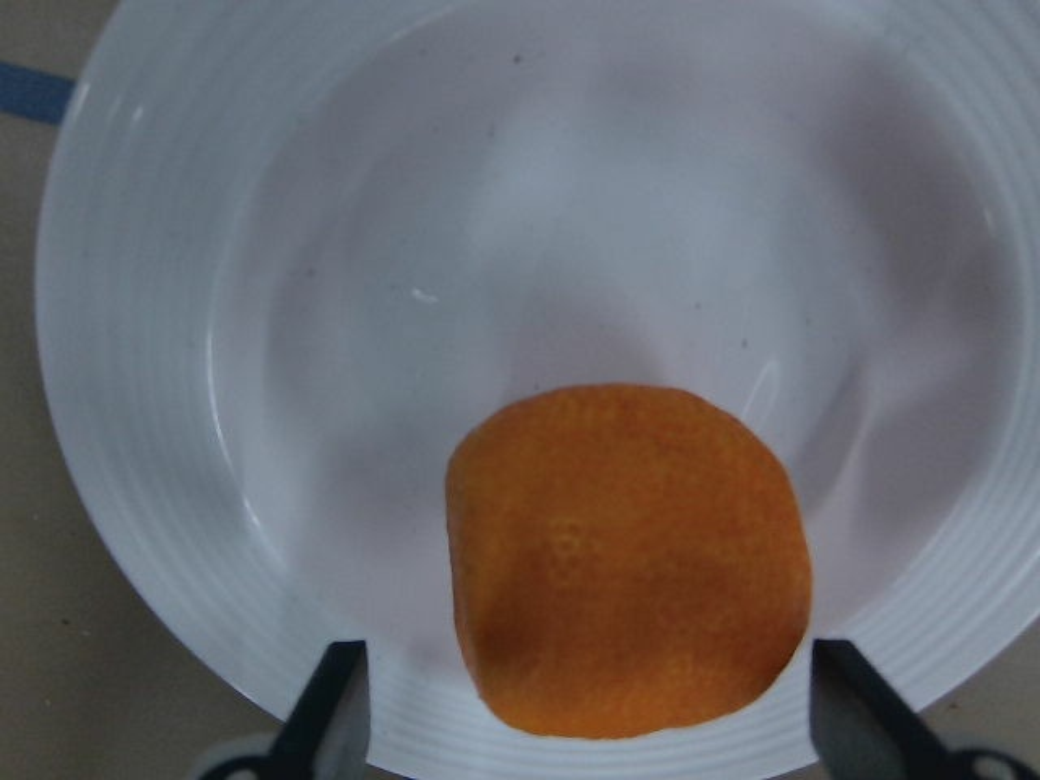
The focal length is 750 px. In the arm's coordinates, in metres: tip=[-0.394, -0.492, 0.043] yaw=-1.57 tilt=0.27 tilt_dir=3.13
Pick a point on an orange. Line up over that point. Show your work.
Orange: at (634, 576)
Spot straight below the gripper: (582, 663)
Offset right in the picture ≈ 0.006 m
Offset up in the picture ≈ 0.038 m
Picture right, in the arm's axes = (cos(yaw), sin(yaw)) = (cos(-1.57), sin(-1.57)) = (0.001, -1.000)
Picture up, in the arm's axes = (-sin(yaw), cos(yaw)) = (1.000, 0.001)
Move = offset right × picture right + offset up × picture up = 0.006 × (0.001, -1.000) + 0.038 × (1.000, 0.001) = (0.038, -0.006) m
Target = tip + move = (-0.394, -0.492) + (0.038, -0.006) = (-0.356, -0.498) m
Length of the move = √(0.038² + (-0.006)²) = 0.038 m
Lined up before the move (within 0.02 m)? 0.038 ≥ 0.02, so no
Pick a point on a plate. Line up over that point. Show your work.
Plate: at (342, 228)
Spot straight below the gripper: (582, 663)
Offset right in the picture ≈ -0.048 m
Offset up in the picture ≈ 0.088 m
Picture right, in the arm's axes = (cos(yaw), sin(yaw)) = (cos(-1.57), sin(-1.57)) = (0.001, -1.000)
Picture up, in the arm's axes = (-sin(yaw), cos(yaw)) = (1.000, 0.001)
Move = offset right × picture right + offset up × picture up = -0.048 × (0.001, -1.000) + 0.088 × (1.000, 0.001) = (0.088, 0.048) m
Target = tip + move = (-0.394, -0.492) + (0.088, 0.048) = (-0.306, -0.444) m
Length of the move = √(0.088² + 0.048²) = 0.100 m
Lined up before the move (within 0.02 m)? 0.100 ≥ 0.02, so no
